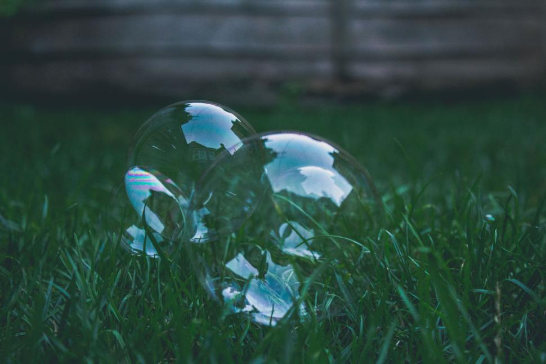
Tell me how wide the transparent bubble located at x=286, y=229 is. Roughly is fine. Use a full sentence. The transparent bubble located at x=286, y=229 is roughly 10 centimeters across.
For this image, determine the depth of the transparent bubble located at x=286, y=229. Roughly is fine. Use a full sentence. The distance from the camera to the transparent bubble located at x=286, y=229 is 40 centimeters.
